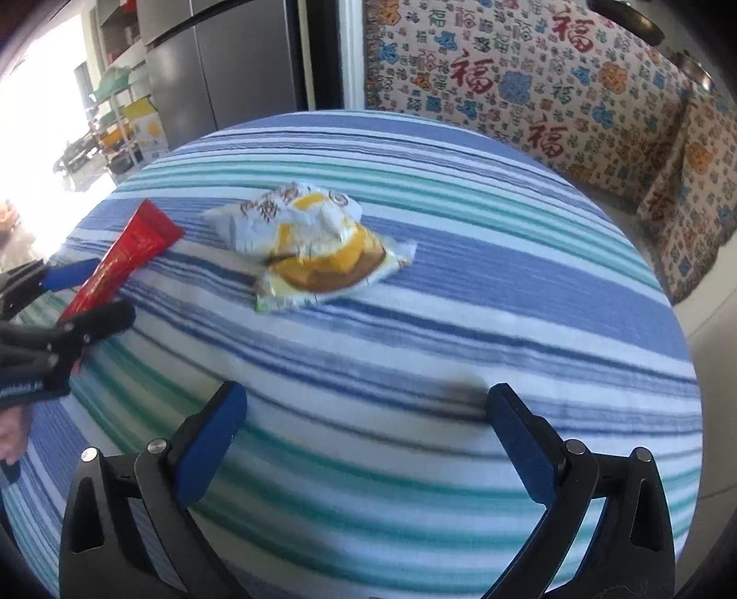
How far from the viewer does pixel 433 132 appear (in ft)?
0.849

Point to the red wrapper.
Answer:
(133, 249)

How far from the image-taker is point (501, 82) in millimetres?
488

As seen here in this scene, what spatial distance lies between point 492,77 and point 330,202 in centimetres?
73.6

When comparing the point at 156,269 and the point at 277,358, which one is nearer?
the point at 277,358

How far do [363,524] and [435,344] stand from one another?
81 mm

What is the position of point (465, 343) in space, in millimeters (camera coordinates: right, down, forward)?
(45, 17, 122)

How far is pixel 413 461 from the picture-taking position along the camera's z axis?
9.4 centimetres

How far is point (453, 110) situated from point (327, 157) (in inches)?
24.61

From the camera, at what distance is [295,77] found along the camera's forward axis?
61.6 cm

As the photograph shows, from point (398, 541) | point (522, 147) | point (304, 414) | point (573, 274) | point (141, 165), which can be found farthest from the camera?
point (141, 165)

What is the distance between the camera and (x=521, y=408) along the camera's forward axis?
0.271 feet

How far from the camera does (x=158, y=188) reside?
0.213 metres

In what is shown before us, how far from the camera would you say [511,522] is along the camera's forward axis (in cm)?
7.6

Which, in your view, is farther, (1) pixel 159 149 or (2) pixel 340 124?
(1) pixel 159 149

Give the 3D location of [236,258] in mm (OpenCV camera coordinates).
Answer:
(-75, -27, 152)

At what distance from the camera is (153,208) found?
14.4 cm

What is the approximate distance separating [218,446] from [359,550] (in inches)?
2.45
